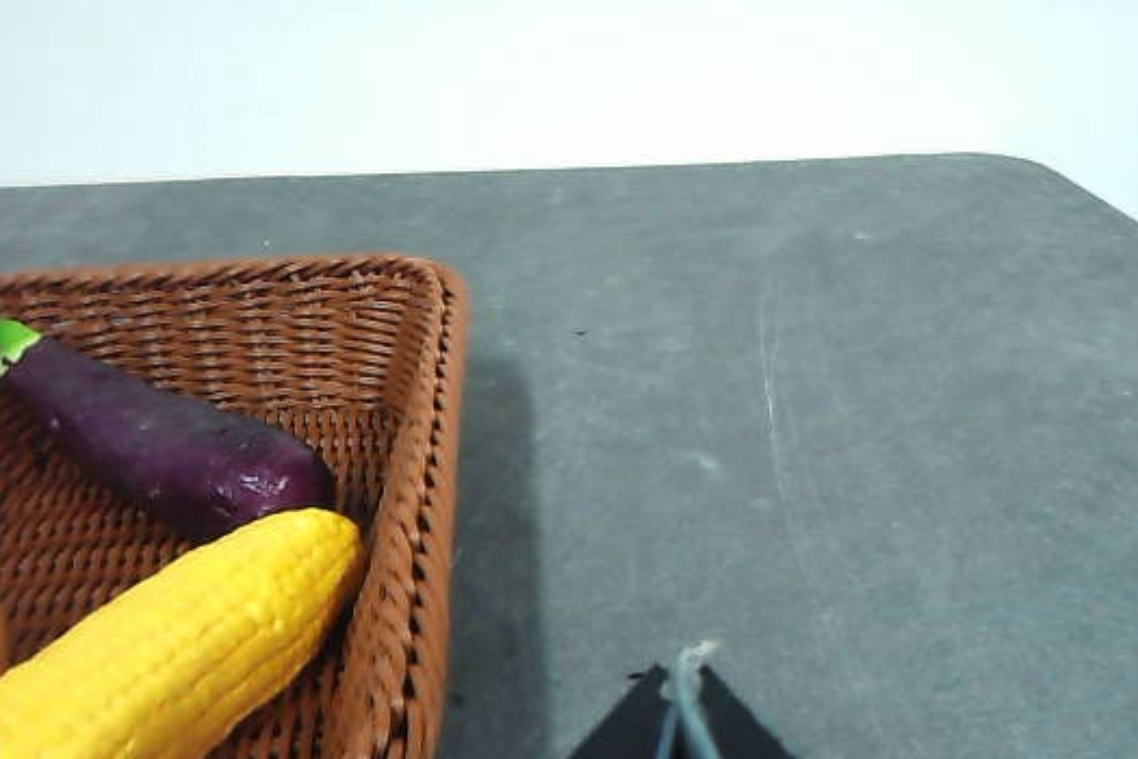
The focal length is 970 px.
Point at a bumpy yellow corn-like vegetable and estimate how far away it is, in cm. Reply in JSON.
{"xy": [165, 662], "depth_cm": 22.4}
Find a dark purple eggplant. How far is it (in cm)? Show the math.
Position in the image: (165, 454)
Edge pixels: (137, 504), (181, 394)
Apparent span = √((181 − 137)² + (504 − 394)²) = 118 px
Real span ≈ 3.9 cm
Distance from the camera = focal length × real span ÷ apparent span = 970 × 3.9 ÷ 118 = 32.1 cm
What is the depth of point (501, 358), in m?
0.462
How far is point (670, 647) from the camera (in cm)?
30.4
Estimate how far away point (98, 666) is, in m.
0.216
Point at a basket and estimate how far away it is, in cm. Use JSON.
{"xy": [417, 523], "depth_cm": 25.1}
